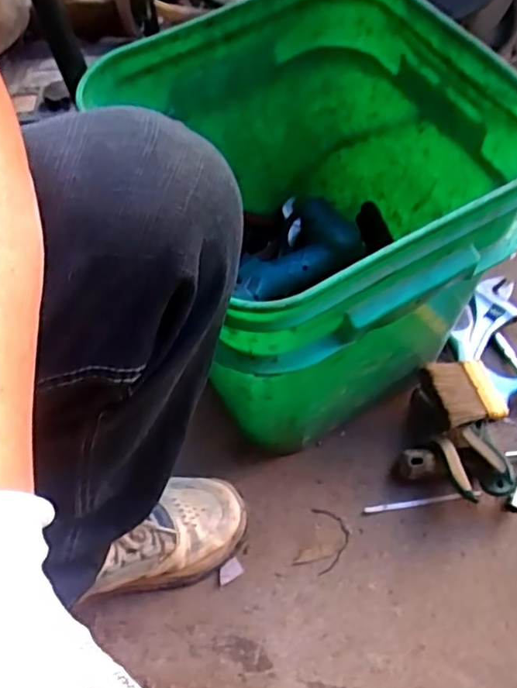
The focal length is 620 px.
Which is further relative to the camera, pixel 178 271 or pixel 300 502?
pixel 300 502

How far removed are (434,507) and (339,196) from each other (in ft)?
1.24

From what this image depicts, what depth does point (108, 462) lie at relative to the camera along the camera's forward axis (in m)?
0.39

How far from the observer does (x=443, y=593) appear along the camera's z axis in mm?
619

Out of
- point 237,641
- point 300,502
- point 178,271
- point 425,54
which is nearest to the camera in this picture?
point 178,271

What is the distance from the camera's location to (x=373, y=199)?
2.354 feet

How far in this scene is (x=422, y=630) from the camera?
0.60 meters

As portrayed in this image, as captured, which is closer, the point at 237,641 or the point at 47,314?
the point at 47,314

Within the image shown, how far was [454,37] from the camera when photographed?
50.1 cm

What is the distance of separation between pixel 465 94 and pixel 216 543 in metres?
0.46

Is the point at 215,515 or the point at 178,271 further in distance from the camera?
the point at 215,515

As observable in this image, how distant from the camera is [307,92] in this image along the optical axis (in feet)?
2.10

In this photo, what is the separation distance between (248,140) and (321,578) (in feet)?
1.51

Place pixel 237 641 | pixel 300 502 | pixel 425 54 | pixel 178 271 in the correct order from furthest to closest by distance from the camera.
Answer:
pixel 300 502 → pixel 237 641 → pixel 425 54 → pixel 178 271

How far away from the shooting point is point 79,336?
0.964 ft

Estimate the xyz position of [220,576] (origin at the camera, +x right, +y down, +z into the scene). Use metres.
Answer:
(-0.039, 0.240, 0.627)

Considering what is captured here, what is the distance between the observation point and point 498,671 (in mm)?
581

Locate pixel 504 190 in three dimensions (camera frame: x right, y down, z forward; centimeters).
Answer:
(16.5, -10.2, 42.6)

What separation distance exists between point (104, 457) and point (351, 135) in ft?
1.53

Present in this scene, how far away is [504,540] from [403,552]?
0.10 meters

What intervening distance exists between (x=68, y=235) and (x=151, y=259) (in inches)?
1.47

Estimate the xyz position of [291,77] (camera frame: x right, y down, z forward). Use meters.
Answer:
(0.031, -0.257, 0.611)

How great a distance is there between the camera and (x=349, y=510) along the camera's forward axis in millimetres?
664
